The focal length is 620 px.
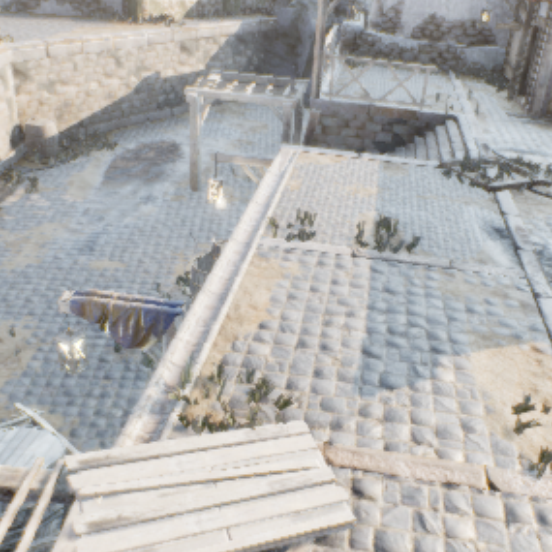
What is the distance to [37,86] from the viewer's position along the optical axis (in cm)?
2146

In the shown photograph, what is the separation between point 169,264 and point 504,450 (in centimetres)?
1096

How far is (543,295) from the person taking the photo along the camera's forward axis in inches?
317

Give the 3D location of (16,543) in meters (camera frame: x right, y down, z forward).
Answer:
(-2.83, 2.94, 6.89)

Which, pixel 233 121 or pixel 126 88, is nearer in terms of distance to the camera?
pixel 126 88

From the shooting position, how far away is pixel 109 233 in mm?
16625

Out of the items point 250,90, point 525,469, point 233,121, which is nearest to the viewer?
point 525,469

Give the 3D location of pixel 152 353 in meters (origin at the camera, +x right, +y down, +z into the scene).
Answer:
(-1.62, 1.04, 8.29)

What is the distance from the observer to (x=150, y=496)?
473 cm

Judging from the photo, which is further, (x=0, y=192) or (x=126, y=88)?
(x=126, y=88)

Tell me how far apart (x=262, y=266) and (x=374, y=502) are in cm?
413

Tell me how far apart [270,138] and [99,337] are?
48.0ft

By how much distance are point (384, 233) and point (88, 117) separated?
56.1 feet

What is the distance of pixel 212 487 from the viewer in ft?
16.0

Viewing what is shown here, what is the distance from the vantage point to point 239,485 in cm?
488

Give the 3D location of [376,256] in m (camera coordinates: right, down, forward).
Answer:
(1.48, -0.27, 8.90)

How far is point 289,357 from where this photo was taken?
21.9 ft

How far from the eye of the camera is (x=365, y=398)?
6.14 m

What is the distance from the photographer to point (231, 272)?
27.1ft

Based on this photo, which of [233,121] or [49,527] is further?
[233,121]

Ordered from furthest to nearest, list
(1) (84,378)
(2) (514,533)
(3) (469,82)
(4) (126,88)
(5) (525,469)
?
(4) (126,88), (3) (469,82), (1) (84,378), (5) (525,469), (2) (514,533)

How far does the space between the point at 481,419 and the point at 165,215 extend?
13.3 m

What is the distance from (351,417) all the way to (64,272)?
1054 cm
